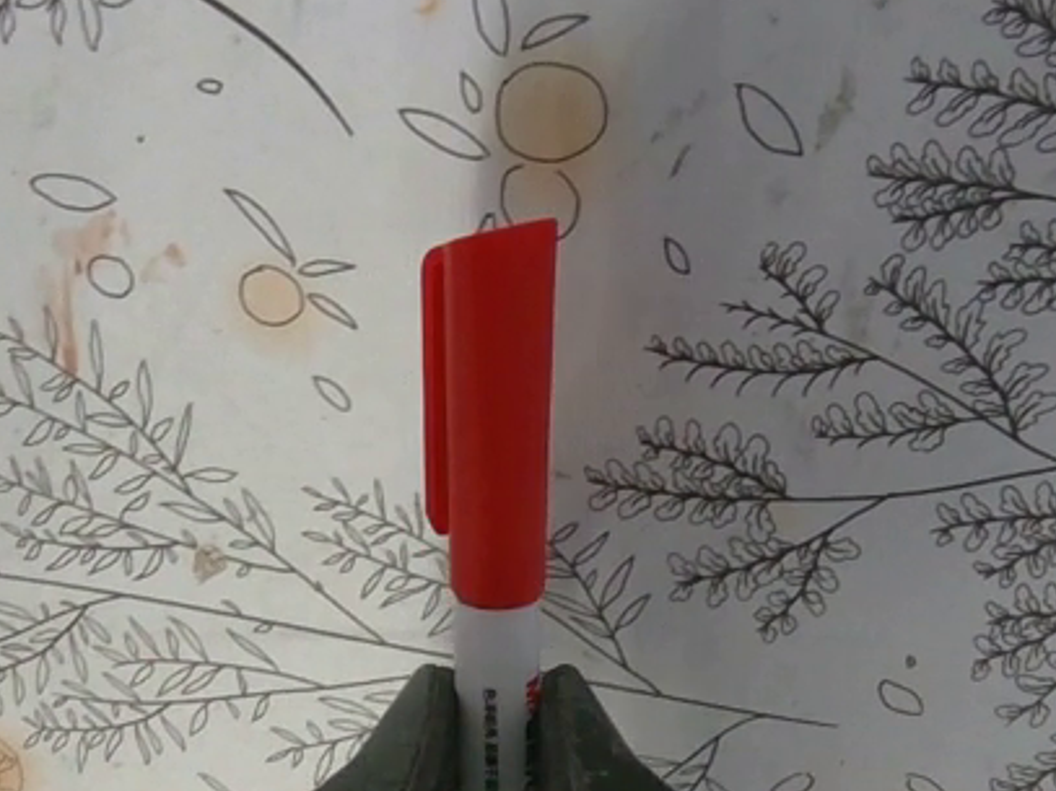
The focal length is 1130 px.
[request] How wide must the gripper open to fit around the red cap?
[reply] Around 1.4 cm, I'd say.
[request] How long is the red cap in reality?
[reply] 4.0 cm end to end.
